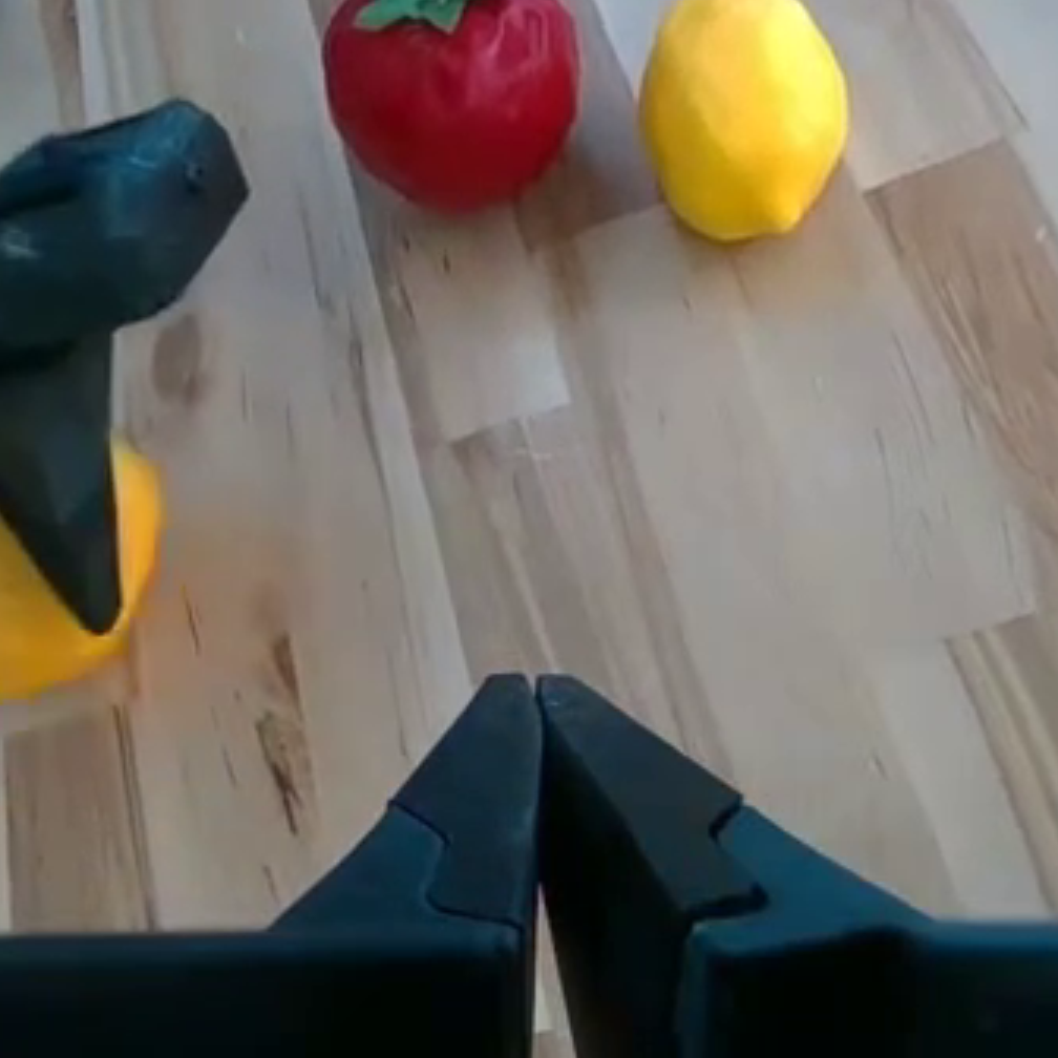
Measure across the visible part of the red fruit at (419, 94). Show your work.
Actual span ~ 6.3 cm
Edge pixels: (329, 94), (577, 94)
Span in pixels = 577 - 329 = 248 px
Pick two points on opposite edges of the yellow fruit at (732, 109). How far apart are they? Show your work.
Actual span ~ 4.7 cm
Edge pixels: (642, 128), (846, 87)
Span in pixels = sqrt((846 - 642)**2 + (128 - 87)**2) = 208 px
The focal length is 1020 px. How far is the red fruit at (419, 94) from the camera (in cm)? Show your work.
Depth = focal length * actual span / span in pixels = 1020 * 6.3 / 248 = 25.9 cm
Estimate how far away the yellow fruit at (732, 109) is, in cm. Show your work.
Depth = focal length * actual span / span in pixels = 1020 * 4.7 / 208 = 23.0 cm
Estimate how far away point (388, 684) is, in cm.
25.4
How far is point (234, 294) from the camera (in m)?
0.312
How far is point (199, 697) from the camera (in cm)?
26.7
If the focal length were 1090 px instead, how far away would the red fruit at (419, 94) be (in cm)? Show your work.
Depth = focal length * actual span / span in pixels = 1090 * 6.3 / 248 = 27.7 cm
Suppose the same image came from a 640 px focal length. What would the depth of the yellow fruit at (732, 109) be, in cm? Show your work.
Depth = focal length * actual span / span in pixels = 640 * 4.7 / 208 = 14.5 cm
